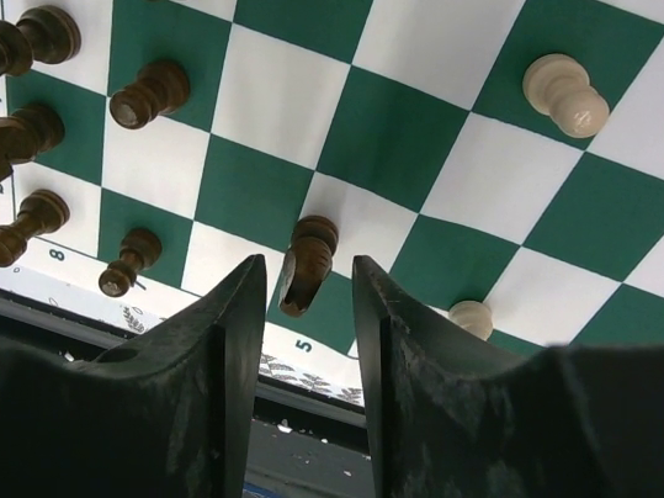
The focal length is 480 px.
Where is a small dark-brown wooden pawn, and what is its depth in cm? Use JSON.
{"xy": [141, 245], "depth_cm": 18.5}
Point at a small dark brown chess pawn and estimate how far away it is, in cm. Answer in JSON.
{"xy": [44, 36], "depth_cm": 14.0}
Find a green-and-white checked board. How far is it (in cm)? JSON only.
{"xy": [357, 47], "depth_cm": 13.8}
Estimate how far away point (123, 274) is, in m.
0.173
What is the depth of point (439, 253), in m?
0.169
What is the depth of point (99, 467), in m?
0.045
